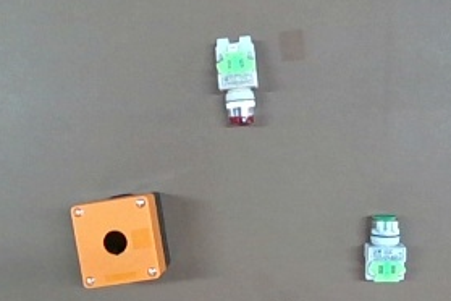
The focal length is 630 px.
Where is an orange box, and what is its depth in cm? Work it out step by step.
Location: (118, 230)
Opposite edges: (76, 247), (164, 234)
Span in pixels = √((164 - 76)² + (247 - 234)²) = 89 px
Actual span ≈ 8.0 cm
Distance = focal length · actual span / span in pixels = 630 · 8.0 / 89 = 56.6 cm
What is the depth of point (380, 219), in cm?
61.3
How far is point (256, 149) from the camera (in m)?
0.62
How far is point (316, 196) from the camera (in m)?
0.63
